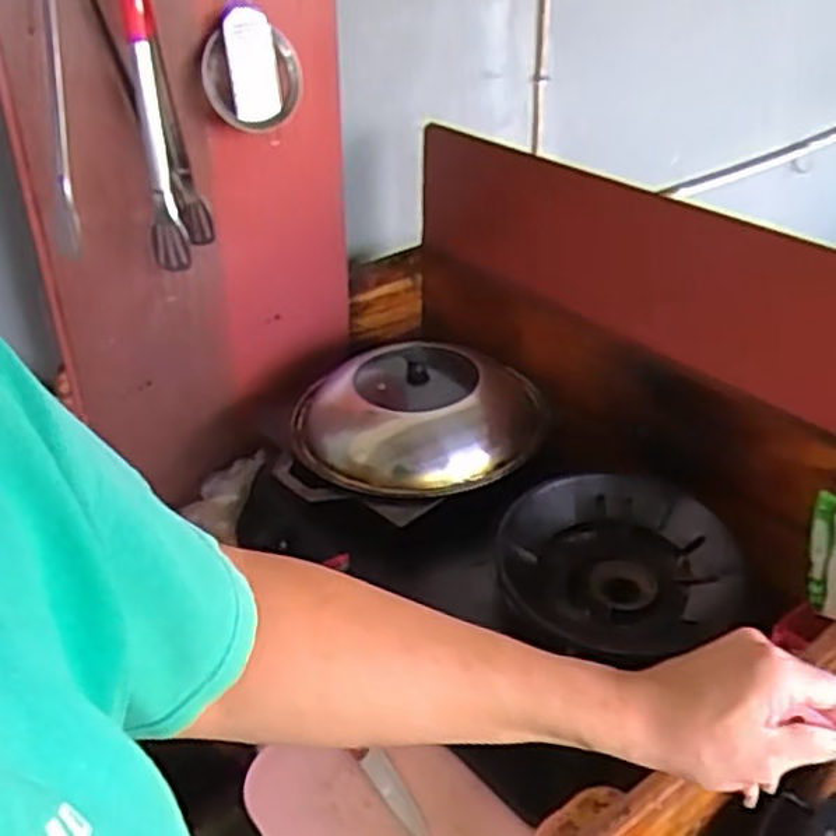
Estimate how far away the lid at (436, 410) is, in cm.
111.4
